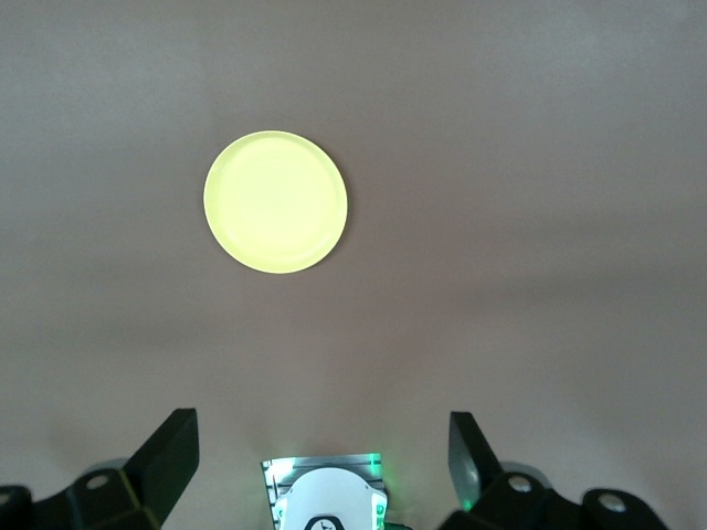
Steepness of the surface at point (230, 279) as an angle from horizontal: 0°
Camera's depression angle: 72°
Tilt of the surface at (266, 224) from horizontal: 0°
